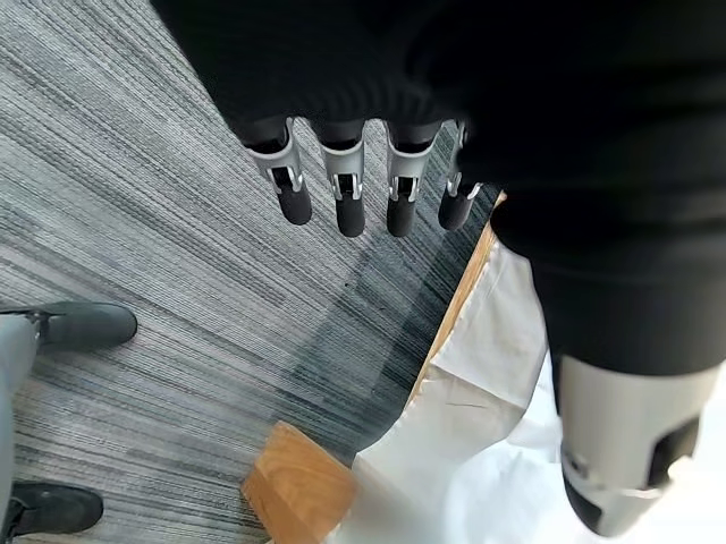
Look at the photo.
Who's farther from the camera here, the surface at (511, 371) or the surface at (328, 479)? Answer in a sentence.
Of the surface at (511, 371) and the surface at (328, 479), the one farther from the camera is the surface at (328, 479).
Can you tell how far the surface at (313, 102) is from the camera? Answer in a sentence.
The surface at (313, 102) has a depth from the camera of 7.1 cm.
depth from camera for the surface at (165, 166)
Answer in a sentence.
Relative to the camera, the surface at (165, 166) sits at a depth of 54.2 cm.
